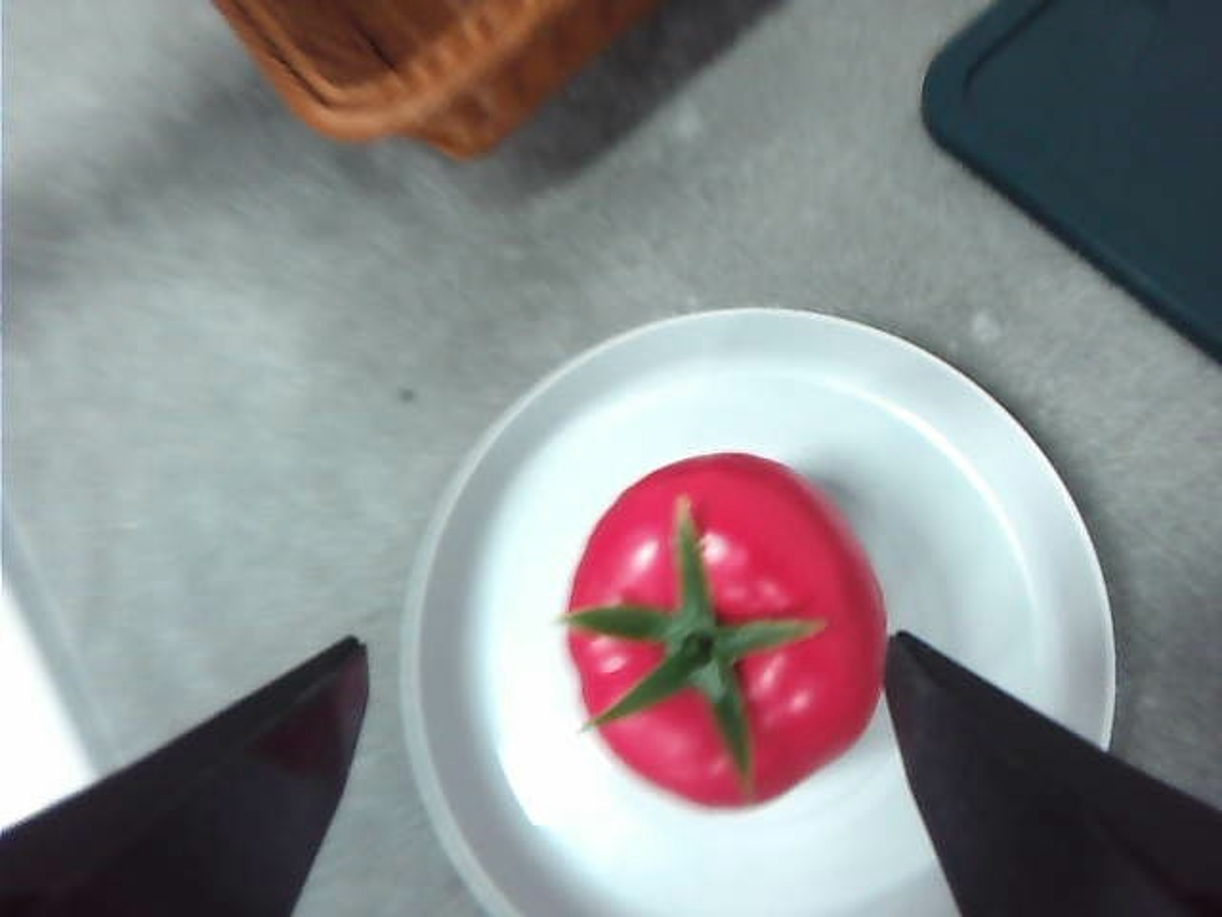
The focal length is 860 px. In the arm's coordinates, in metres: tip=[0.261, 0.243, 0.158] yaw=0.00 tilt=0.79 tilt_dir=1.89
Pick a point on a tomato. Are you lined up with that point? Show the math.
Tomato: at (728, 621)
Spot straight below the gripper: (717, 704)
Error right in the picture ≈ 0.003 m
Error up in the picture ≈ 0.017 m
Picture right, in the arm's axes = (cos(yaw), sin(yaw)) = (cos(0.00), sin(0.00)) = (1.000, 0.000)
Picture up, in the arm's axes = (-sin(yaw), cos(yaw)) = (0.000, 1.000)
Move = error right · picture right + error up · picture up = 0.003 · (1.000, 0.000) + 0.017 · (0.000, 1.000) = (0.003, 0.017) m
New position = tip + move = (0.261, 0.243) + (0.003, 0.017) = (0.264, 0.260) m
Length of the move = √(0.003² + 0.017²) = 0.017 m
Lined up (within 0.02 m)? 0.017 < 0.02, so yes
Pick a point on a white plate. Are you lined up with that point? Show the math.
White plate: at (969, 526)
Spot straight below the gripper: (717, 704)
Error right in the picture ≈ 0.059 m
Error up in the picture ≈ 0.051 m
Picture right, in the arm's axes = (cos(yaw), sin(yaw)) = (cos(0.00), sin(0.00)) = (1.000, 0.000)
Picture up, in the arm's axes = (-sin(yaw), cos(yaw)) = (0.000, 1.000)
Move = error right · picture right + error up · picture up = 0.059 · (1.000, 0.000) + 0.051 · (0.000, 1.000) = (0.059, 0.051) m
New position = tip + move = (0.261, 0.243) + (0.059, 0.051) = (0.320, 0.294) m
Length of the move = √(0.059² + 0.051²) = 0.078 m
Lined up (within 0.02 m)? 0.078 ≥ 0.02, so no
